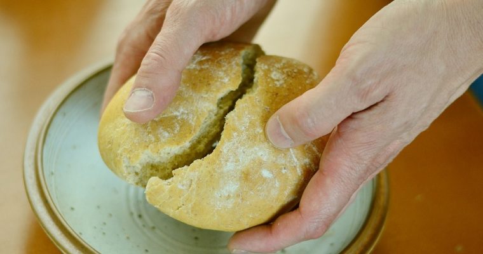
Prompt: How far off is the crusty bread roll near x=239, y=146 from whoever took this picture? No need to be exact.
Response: ~37 cm

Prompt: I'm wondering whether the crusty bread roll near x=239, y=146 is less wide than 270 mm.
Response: yes

